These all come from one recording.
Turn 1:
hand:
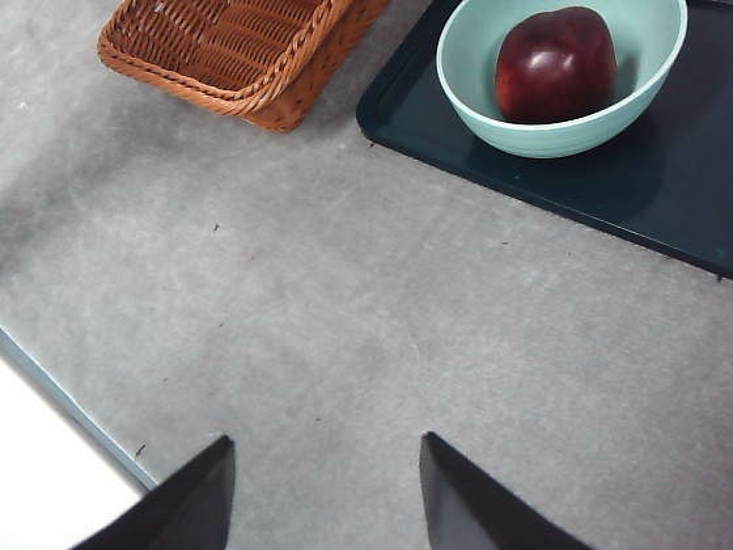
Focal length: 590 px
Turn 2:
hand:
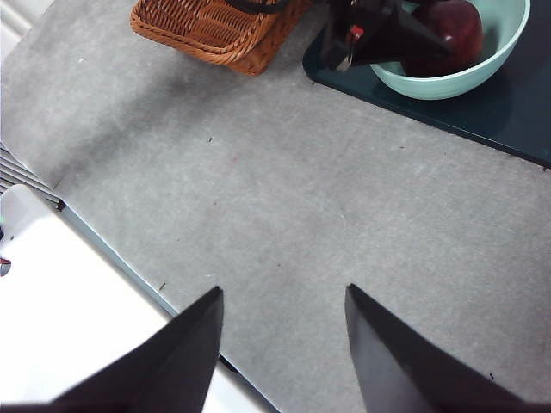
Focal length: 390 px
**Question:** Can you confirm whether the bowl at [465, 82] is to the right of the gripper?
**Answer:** Yep

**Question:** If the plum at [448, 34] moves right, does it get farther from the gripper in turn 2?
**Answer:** Yep

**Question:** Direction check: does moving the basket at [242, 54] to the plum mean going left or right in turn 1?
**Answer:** right

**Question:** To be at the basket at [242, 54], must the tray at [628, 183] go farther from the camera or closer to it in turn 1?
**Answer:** farther

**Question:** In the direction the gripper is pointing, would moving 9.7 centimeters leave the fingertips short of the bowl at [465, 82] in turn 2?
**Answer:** Yep

